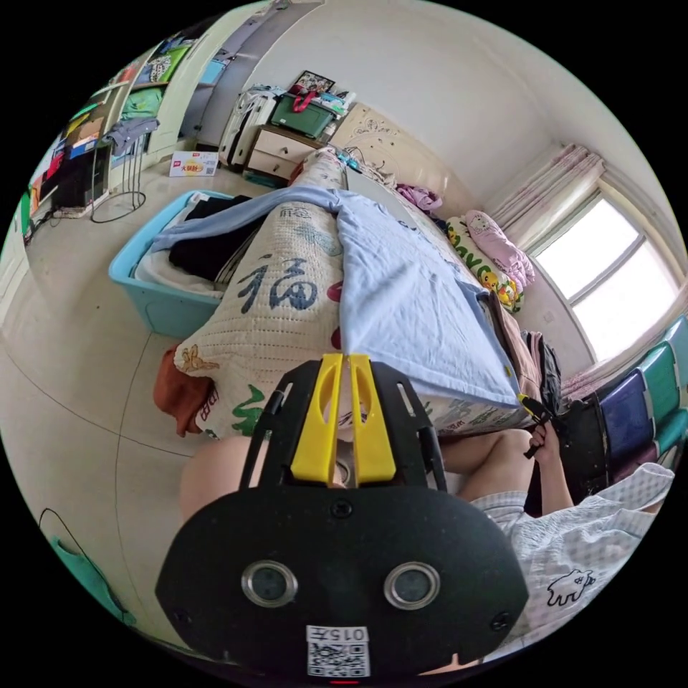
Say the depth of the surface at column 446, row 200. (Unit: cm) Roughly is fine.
approximately 183 cm
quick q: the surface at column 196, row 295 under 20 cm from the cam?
no
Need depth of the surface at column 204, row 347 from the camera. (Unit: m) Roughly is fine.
approximately 0.19 m
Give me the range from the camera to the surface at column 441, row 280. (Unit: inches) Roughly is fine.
approximately 21 in
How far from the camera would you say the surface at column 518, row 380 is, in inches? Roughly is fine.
approximately 20 in
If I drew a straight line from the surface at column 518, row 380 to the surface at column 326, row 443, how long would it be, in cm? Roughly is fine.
approximately 71 cm
